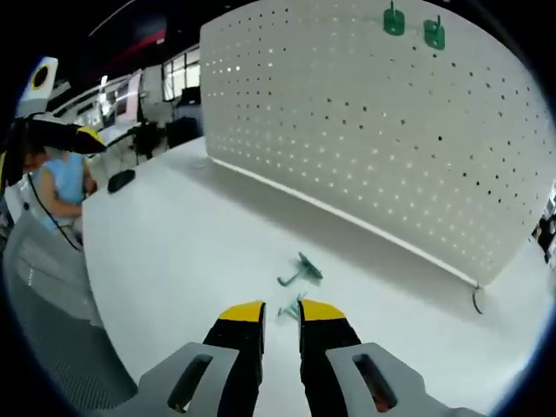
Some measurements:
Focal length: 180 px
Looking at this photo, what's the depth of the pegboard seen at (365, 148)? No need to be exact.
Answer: 0.22 meters
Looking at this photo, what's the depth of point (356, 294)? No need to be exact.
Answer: 0.19 meters
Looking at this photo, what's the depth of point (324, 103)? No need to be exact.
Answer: 0.21 meters
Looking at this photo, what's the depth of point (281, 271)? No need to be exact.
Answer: 0.22 meters
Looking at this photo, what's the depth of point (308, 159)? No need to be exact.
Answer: 0.28 meters
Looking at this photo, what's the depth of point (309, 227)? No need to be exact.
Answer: 0.28 meters
